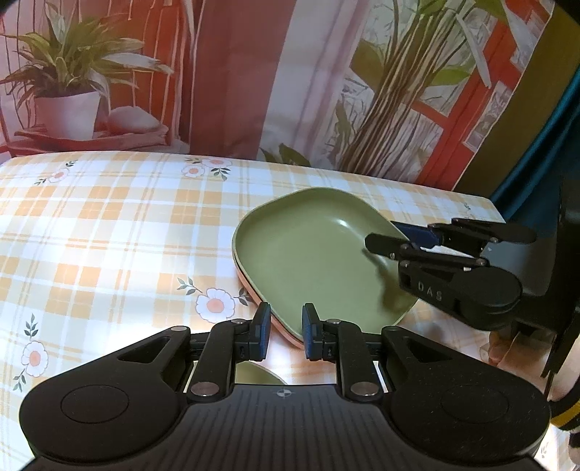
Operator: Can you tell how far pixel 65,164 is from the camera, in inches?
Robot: 9.9
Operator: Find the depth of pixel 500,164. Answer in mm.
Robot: 444
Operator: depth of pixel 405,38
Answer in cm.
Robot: 24.0
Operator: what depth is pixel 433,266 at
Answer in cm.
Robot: 17.6
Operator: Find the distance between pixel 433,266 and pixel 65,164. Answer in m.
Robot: 0.412
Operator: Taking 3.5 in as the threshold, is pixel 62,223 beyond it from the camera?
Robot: yes
